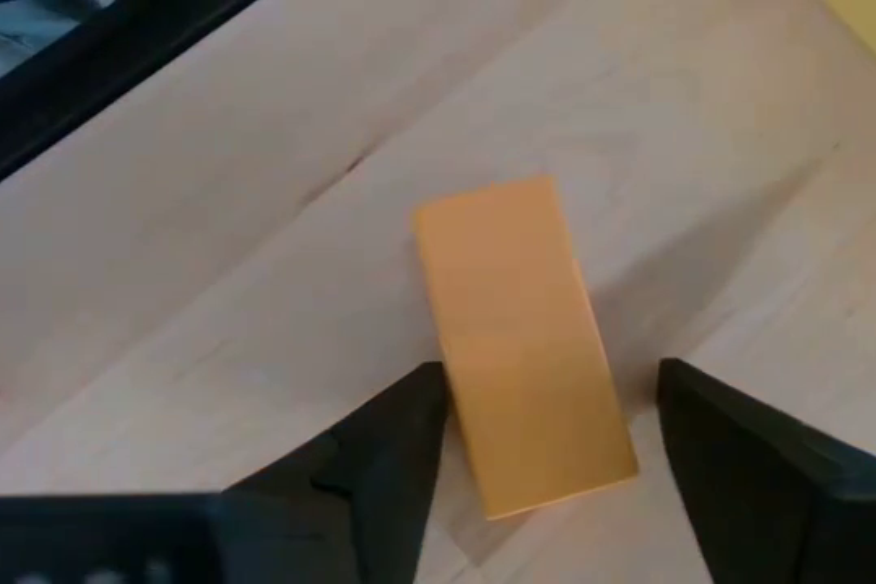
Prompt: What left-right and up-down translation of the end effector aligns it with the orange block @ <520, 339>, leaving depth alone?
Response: About 0.7 centimetres to the left and 1.4 centimetres up.

